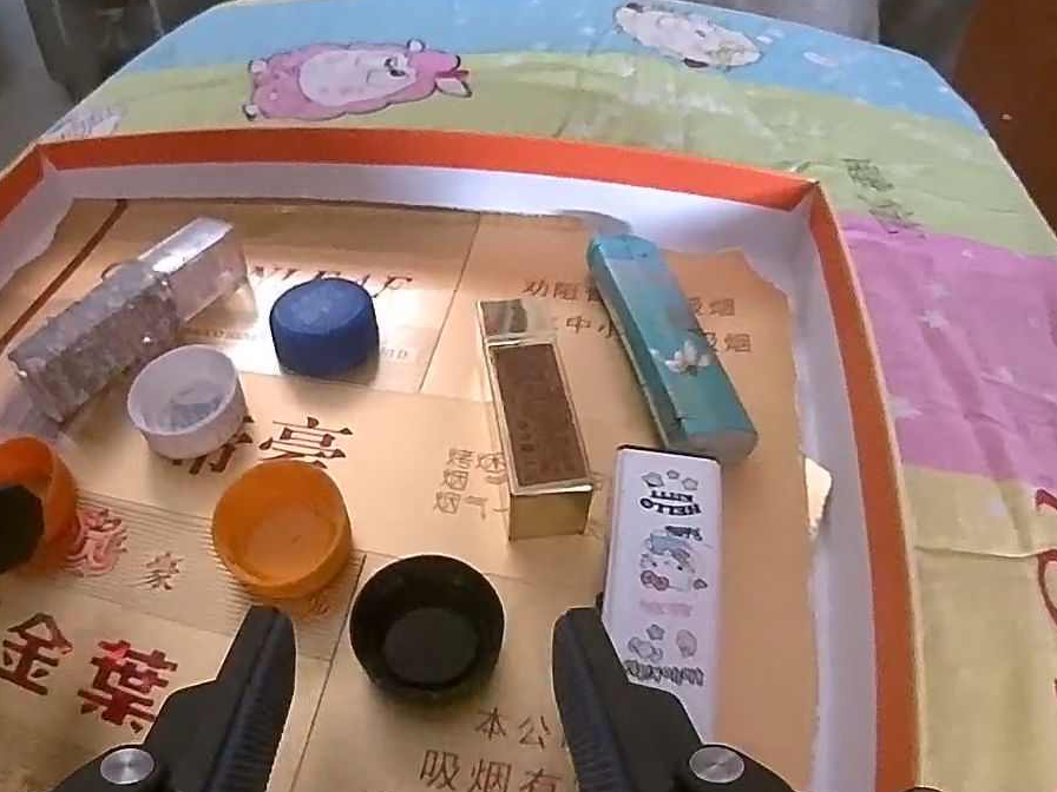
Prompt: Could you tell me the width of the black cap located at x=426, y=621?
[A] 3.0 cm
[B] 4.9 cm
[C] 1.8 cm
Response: A

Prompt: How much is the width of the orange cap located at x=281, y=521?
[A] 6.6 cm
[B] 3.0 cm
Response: B

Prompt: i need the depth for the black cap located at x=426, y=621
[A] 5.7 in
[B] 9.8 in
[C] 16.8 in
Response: A

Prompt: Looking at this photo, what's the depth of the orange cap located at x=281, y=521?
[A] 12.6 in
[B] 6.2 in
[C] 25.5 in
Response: B

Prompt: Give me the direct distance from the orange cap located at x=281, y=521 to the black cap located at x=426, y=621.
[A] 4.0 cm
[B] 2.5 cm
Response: A

